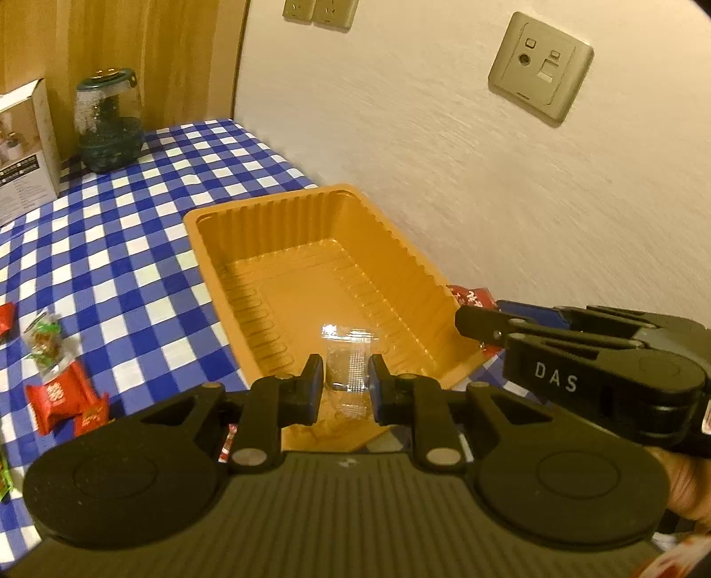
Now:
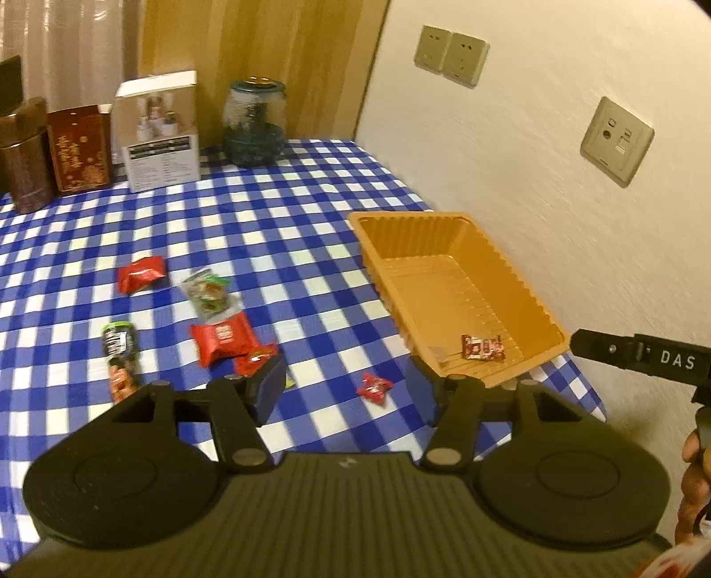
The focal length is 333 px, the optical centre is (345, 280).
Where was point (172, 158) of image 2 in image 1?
[25, 182]
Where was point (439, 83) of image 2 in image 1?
[310, 34]
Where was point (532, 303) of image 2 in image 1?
[438, 293]
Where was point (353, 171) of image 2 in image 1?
[223, 153]
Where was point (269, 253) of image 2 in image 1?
[112, 277]
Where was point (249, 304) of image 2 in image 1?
[87, 347]
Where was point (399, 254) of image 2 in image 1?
[263, 250]
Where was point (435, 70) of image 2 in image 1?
[305, 20]
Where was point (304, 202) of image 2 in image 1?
[159, 202]
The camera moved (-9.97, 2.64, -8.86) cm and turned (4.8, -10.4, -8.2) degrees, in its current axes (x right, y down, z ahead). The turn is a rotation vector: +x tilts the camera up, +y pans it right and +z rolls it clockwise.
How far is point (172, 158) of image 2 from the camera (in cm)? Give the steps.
Same point in image 1: (25, 182)
Lens distortion: too large to triangulate
Estimated depth ≈ 48.1 cm
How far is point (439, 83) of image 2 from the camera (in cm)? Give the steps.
Same point in image 1: (310, 34)
Lens distortion: too large to triangulate
Estimated depth ≈ 51.8 cm
